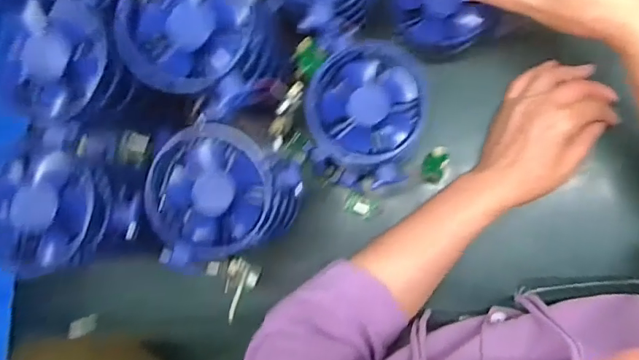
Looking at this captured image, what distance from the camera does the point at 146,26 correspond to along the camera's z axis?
366mm

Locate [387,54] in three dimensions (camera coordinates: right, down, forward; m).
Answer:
(0.055, -0.099, 0.380)

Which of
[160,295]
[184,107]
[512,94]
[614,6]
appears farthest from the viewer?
[160,295]

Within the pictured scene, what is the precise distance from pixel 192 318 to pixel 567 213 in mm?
426

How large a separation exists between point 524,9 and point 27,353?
56.1 cm

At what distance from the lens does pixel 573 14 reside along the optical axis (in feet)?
1.090

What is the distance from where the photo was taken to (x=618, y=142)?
45.7cm

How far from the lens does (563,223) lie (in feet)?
1.483

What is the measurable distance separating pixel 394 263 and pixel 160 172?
0.197 m

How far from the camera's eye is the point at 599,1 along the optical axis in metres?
0.318

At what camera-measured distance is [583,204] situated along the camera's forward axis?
1.491ft

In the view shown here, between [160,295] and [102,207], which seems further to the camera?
[160,295]

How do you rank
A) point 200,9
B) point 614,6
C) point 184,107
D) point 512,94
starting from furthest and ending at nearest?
point 184,107
point 512,94
point 200,9
point 614,6

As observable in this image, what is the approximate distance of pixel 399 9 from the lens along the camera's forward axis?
0.421m

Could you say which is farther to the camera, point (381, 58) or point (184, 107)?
point (184, 107)

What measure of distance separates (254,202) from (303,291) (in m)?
0.089

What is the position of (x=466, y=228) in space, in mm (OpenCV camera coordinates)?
(124, 41, 390)

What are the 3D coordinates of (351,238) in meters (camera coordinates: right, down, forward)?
(0.033, 0.060, 0.487)

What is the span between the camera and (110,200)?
387 millimetres

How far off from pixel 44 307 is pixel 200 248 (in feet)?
0.775

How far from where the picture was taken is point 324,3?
0.365 m

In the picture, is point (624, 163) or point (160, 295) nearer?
point (624, 163)

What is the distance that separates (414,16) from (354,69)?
8.5 centimetres
